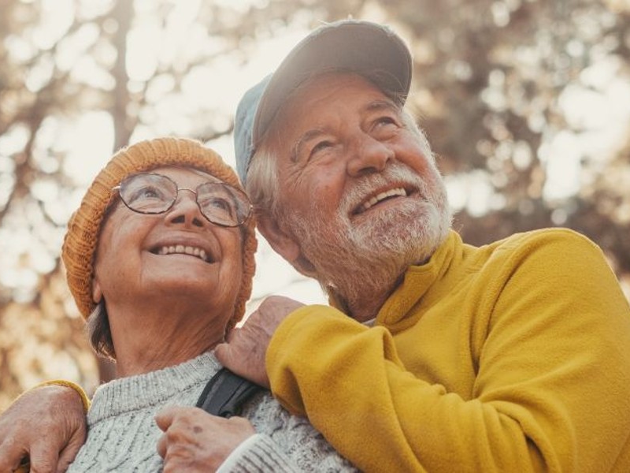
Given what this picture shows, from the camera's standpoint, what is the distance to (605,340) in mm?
2152

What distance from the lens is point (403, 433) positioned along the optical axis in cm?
204

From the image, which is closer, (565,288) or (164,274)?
(565,288)

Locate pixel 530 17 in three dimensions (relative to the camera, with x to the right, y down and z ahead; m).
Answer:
(3.24, -3.29, 13.14)

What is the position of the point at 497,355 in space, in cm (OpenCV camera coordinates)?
(47, 30, 223)

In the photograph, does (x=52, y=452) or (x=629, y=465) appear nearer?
(x=629, y=465)

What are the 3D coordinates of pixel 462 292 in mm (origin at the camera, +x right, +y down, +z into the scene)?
(435, 166, 2573)

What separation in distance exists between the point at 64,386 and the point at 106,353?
0.79 ft

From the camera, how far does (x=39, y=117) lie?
13.0 m

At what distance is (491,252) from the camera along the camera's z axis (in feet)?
8.83

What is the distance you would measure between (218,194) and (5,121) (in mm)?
11134

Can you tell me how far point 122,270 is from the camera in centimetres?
292

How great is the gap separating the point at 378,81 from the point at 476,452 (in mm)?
1660

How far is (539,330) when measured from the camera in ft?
7.24

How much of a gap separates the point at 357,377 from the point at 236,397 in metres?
0.46

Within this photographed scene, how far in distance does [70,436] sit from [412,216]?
133 cm

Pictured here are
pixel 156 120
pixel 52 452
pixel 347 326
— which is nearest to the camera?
pixel 347 326

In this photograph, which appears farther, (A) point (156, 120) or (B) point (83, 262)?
(A) point (156, 120)

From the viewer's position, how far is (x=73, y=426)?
2.88 m

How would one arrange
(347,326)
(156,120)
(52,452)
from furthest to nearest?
(156,120)
(52,452)
(347,326)

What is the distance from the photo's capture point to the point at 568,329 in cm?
218

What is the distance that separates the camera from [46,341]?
12368mm

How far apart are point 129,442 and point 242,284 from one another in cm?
85
